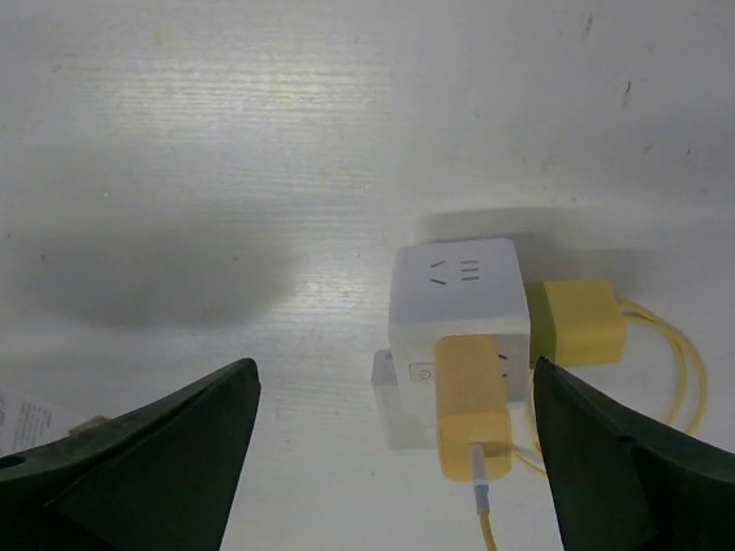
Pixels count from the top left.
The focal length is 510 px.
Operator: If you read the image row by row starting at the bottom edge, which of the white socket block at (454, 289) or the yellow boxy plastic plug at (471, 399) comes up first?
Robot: the yellow boxy plastic plug
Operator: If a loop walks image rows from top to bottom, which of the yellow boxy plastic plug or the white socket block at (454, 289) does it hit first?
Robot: the white socket block
